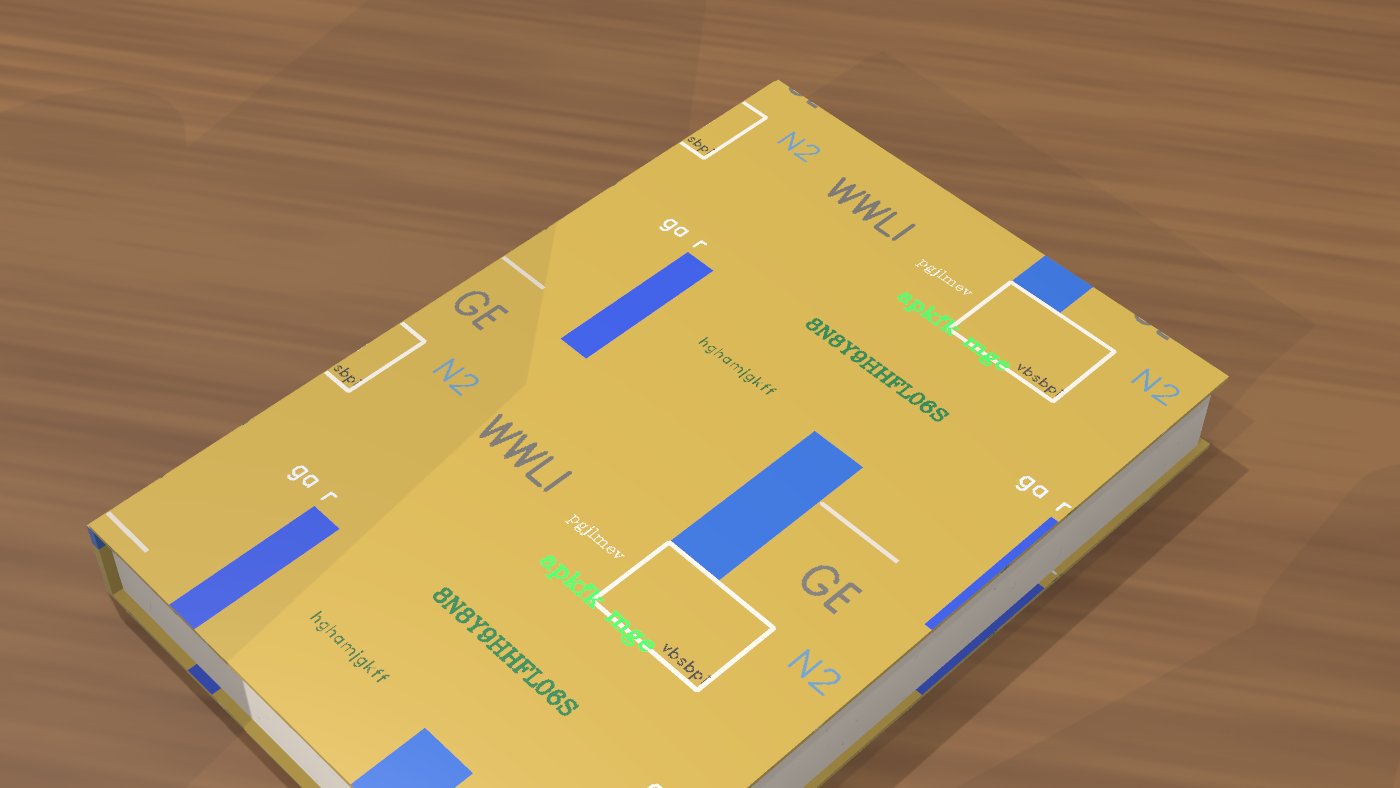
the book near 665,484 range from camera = 39cm.
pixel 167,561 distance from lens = 38cm.
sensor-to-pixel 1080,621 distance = 40cm.
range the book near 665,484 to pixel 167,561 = 9cm.
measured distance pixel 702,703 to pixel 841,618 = 3cm.
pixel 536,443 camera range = 40cm.
